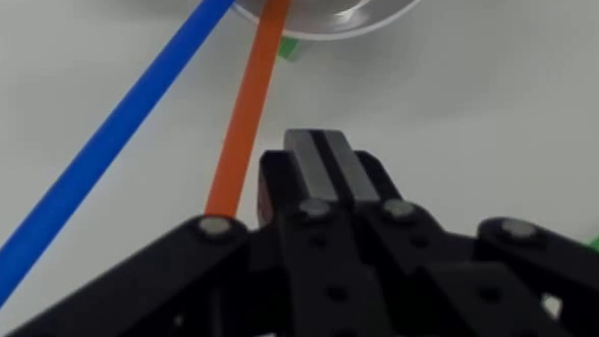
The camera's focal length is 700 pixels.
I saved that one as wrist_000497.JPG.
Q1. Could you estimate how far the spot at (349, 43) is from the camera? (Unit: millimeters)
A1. 331

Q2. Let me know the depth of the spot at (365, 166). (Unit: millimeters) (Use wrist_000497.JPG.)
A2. 159

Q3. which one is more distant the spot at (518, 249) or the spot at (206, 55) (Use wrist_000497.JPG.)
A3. spot at (206, 55)

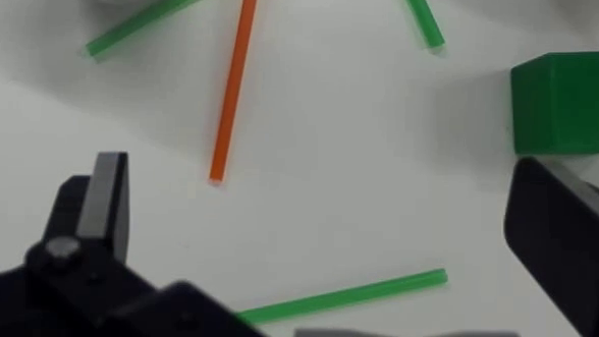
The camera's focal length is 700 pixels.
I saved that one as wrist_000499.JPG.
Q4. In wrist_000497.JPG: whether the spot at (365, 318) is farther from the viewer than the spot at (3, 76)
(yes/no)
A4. no

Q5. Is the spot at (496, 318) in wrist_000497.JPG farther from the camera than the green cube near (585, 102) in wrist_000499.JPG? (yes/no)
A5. no

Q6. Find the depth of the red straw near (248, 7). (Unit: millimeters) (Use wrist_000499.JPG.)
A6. 412

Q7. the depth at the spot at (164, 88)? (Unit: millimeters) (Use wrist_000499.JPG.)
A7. 410

